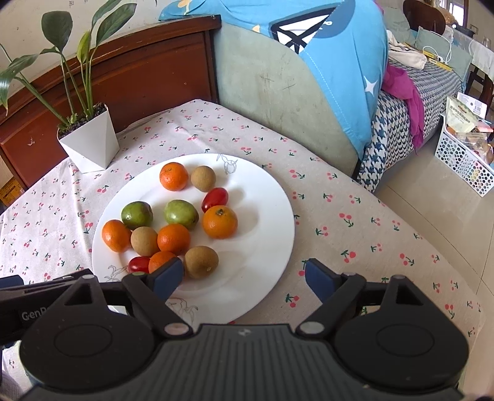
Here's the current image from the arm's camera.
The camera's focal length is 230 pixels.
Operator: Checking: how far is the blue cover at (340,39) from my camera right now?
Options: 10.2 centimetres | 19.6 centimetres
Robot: 19.6 centimetres
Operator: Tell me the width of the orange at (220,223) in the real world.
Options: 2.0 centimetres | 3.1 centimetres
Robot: 3.1 centimetres
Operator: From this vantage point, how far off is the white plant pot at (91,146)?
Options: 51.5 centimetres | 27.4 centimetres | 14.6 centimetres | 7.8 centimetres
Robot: 27.4 centimetres
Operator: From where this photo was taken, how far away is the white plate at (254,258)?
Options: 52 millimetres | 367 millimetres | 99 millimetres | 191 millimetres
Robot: 191 millimetres
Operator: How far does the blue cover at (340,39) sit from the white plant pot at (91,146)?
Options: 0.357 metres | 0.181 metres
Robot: 0.357 metres
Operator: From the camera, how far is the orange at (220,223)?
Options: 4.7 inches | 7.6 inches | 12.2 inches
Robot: 7.6 inches
